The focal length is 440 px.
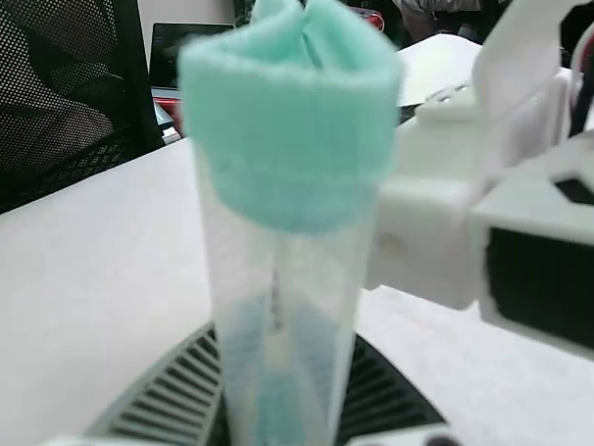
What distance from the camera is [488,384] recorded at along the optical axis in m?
0.24

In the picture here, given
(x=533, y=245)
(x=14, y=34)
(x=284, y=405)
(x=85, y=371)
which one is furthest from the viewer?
(x=14, y=34)

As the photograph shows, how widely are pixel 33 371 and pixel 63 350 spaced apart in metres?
0.02

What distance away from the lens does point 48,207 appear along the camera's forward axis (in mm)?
375

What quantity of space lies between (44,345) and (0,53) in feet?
1.17

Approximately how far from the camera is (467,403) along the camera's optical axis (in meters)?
0.23

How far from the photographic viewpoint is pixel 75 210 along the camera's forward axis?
1.205 feet

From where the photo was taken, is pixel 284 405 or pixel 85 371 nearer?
pixel 284 405

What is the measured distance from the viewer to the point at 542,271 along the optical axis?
87 mm

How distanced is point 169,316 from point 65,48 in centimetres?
38.2

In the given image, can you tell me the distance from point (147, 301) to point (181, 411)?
0.615 ft

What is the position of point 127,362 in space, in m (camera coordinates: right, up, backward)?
(-0.100, -0.082, -0.261)

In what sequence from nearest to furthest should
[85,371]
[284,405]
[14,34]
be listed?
[284,405]
[85,371]
[14,34]

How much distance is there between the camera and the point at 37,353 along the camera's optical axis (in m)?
0.27

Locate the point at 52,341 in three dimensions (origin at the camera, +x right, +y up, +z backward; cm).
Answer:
(-15.3, -7.4, -27.7)

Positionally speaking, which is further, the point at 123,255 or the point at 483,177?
the point at 123,255

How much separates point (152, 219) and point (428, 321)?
0.22 meters

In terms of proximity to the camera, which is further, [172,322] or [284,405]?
[172,322]

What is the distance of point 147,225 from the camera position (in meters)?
0.34

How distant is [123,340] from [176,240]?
84mm

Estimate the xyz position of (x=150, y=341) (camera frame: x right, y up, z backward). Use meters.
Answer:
(-0.089, -0.072, -0.269)

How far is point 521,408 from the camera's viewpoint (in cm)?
23.4

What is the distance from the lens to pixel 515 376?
24.7 cm
